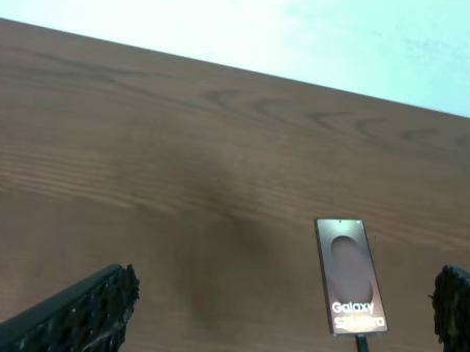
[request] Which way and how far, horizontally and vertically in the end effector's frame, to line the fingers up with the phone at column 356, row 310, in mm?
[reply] right by 93mm, down by 294mm
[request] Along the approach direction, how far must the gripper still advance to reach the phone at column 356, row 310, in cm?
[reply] 24.4cm
